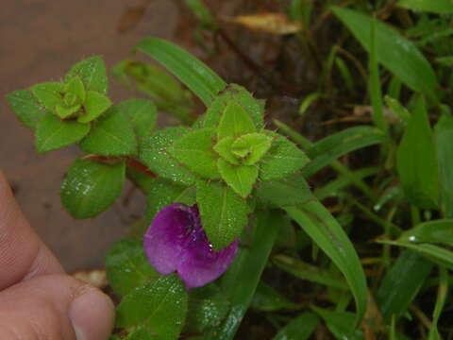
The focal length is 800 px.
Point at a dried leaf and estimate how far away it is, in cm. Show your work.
Location: (266, 23)
Opposite edges: (222, 18), (301, 27)
Size in pixels = √((301 − 222)² + (27 − 18)²) = 80 px
True size ≈ 3.3 cm
Depth = focal length × true size ÷ size in pixels = 800 × 3.3 ÷ 80 = 33.0 cm
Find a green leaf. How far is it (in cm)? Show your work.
Location: (333, 247)
Opposite edges: (305, 203), (365, 309)
Size in pixels = √((365 − 305)² + (309 − 203)²) = 122 px
True size ≈ 3.8 cm
Depth = focal length × true size ÷ size in pixels = 800 × 3.8 ÷ 122 = 24.9 cm
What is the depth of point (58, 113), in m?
0.235
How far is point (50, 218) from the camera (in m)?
0.308
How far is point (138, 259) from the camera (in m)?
0.265
